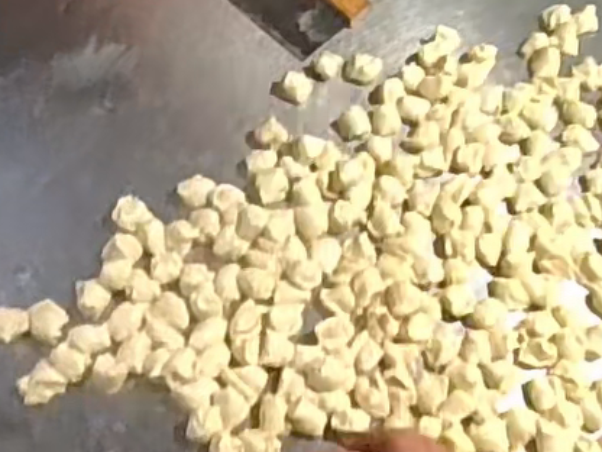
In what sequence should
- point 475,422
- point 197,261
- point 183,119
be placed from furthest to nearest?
point 183,119, point 197,261, point 475,422

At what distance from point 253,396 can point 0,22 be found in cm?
45.9

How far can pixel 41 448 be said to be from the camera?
623mm

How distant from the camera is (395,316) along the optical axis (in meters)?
0.65

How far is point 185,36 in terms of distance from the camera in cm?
82.1

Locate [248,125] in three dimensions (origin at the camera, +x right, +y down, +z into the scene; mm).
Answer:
(-48, -92, 761)

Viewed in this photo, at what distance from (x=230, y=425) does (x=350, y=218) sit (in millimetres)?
205

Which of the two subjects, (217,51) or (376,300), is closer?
(376,300)

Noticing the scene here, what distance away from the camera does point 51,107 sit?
764mm

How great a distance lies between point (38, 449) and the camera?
62.3cm

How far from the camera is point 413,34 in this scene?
81.7 centimetres

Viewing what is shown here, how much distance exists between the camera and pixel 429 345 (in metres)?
0.64

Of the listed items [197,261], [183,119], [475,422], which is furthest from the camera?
[183,119]

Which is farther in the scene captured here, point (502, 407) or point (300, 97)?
point (300, 97)

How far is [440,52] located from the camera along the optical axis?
0.78 m

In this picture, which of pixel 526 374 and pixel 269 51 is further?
pixel 269 51

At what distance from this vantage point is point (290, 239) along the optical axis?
2.248 feet

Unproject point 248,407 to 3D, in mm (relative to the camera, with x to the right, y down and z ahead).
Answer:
(-40, 140, 620)

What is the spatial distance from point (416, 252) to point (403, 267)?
19 mm

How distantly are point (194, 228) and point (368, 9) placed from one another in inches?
11.48

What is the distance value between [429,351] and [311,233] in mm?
144

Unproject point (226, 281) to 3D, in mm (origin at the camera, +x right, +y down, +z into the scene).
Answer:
(-61, 46, 674)

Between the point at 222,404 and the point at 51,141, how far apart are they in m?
0.29
